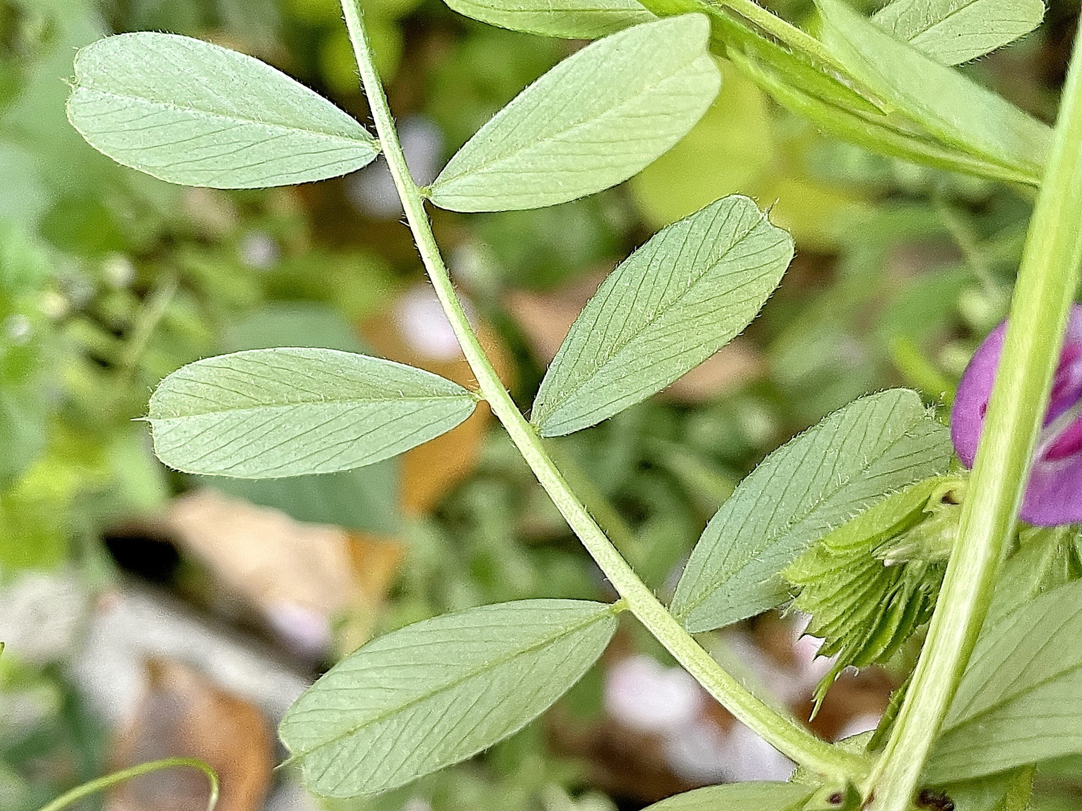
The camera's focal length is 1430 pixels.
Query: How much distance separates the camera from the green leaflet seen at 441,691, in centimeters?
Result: Around 8 cm.
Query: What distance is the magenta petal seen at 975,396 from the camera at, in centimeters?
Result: Around 8 cm.
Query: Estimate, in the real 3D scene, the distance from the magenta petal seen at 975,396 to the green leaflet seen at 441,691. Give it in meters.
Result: Around 0.03 m.
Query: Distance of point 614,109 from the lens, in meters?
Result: Around 0.08 m.
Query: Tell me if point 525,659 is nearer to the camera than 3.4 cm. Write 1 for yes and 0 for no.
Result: 0
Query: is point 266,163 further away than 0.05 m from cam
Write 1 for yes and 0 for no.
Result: 1
